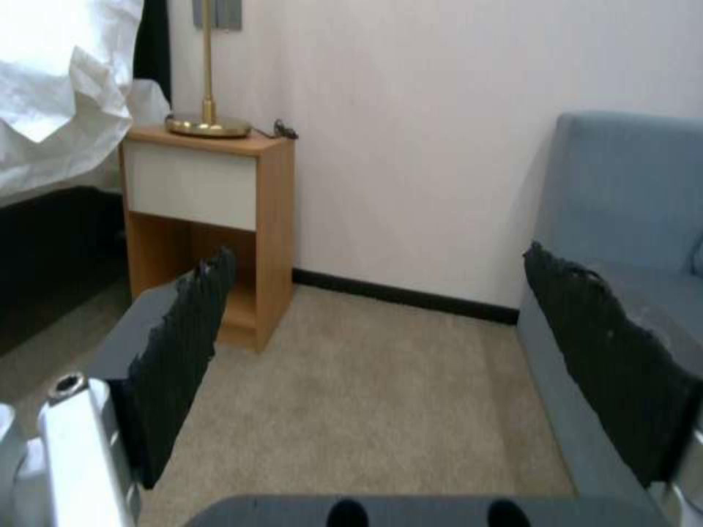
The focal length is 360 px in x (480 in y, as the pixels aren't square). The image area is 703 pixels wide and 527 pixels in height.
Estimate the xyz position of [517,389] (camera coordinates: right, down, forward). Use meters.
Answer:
(0.463, 0.263, 1.016)

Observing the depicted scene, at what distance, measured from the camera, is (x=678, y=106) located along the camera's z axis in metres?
1.058

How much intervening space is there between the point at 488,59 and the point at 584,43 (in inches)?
10.81

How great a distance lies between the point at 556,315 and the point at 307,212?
4.023ft

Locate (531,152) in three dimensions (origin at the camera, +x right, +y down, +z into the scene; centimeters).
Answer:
(56.9, -27.6, 114.9)

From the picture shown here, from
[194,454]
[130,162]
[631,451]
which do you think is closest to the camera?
[631,451]

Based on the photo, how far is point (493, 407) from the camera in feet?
3.131

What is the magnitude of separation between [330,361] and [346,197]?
18.12 inches

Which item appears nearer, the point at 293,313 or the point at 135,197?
the point at 135,197

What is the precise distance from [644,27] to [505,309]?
0.745 meters

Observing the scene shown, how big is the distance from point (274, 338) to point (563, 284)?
1045mm

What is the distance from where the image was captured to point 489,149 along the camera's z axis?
1168 millimetres

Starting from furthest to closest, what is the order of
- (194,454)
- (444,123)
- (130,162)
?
(444,123)
(130,162)
(194,454)

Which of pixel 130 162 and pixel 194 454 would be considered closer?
pixel 194 454

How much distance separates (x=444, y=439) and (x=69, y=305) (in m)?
1.135

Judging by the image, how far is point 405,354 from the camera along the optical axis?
1095mm

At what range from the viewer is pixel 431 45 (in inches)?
44.29

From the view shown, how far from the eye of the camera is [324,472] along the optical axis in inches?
29.42

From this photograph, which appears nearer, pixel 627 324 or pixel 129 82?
pixel 627 324

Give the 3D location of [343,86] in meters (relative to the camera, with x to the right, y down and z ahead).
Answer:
(-0.035, -0.451, 1.191)

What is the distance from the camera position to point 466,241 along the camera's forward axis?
124.9 centimetres

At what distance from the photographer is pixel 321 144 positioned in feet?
4.082

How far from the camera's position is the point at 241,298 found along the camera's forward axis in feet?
3.666
